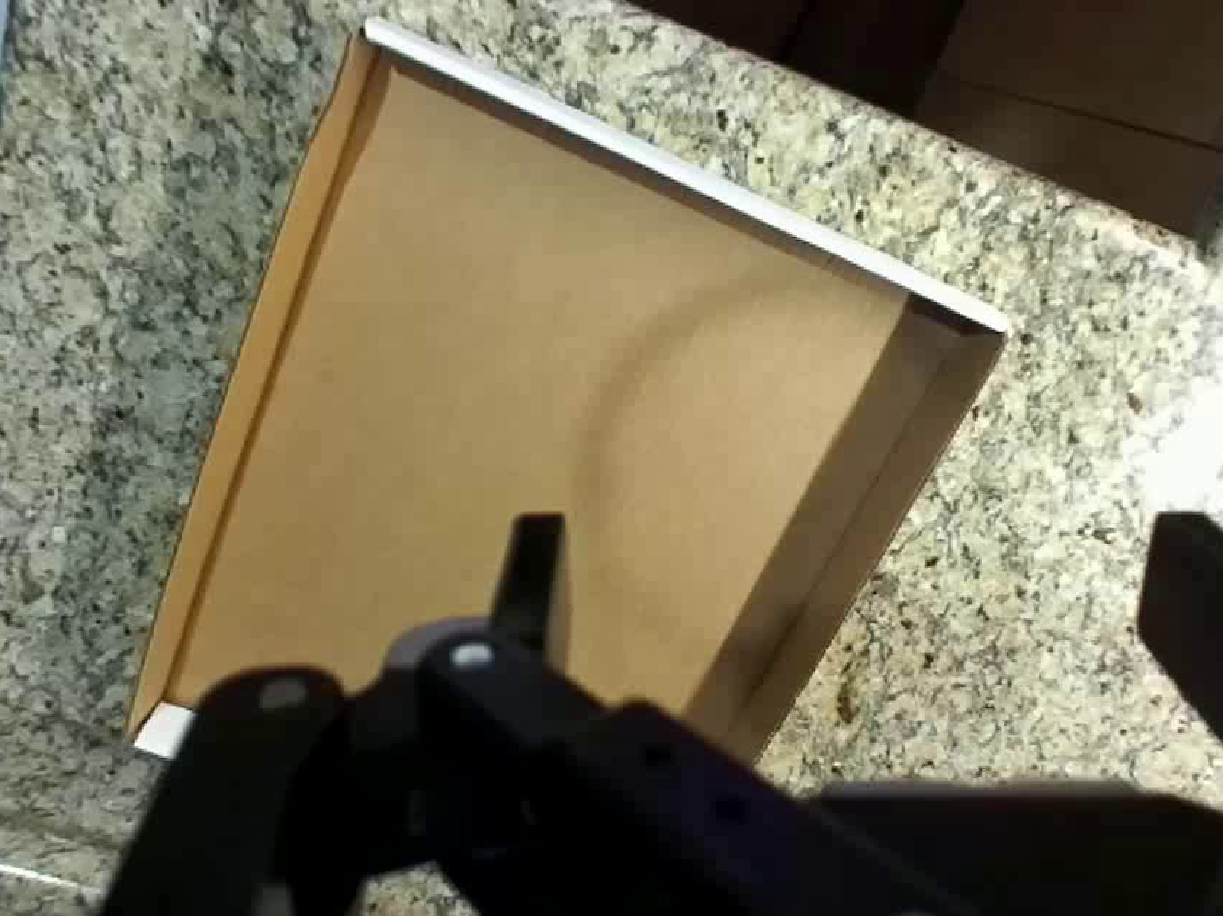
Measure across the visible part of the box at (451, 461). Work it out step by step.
Physical span ~ 34.2 cm
Edge pixels: (237, 365), (833, 632)
Span in the image = sqrt((833 - 237)**2 + (632 - 365)**2) = 653 px
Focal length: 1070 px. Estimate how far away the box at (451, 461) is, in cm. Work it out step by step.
Depth = focal length * physical span / span in the image = 1070 * 34.2 / 653 = 56.0 cm
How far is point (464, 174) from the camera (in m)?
0.508
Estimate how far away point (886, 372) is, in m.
0.553
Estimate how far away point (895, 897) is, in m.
0.073
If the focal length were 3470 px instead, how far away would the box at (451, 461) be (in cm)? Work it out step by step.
Depth = focal length * physical span / span in the image = 3470 * 34.2 / 653 = 181.7 cm
